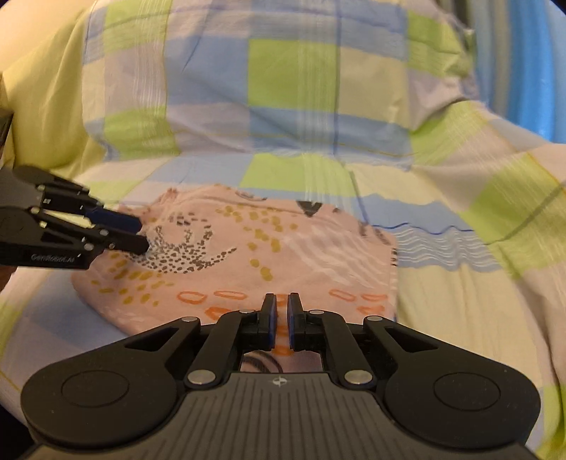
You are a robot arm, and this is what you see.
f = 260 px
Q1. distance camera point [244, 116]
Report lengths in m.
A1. 0.460 m

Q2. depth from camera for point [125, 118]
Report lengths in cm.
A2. 44.2 cm

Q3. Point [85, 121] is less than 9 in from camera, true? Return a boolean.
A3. false

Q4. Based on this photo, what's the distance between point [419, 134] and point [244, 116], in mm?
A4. 358 mm

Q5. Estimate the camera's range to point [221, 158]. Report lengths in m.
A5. 0.469 m

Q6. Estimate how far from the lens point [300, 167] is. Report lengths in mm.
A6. 435 mm

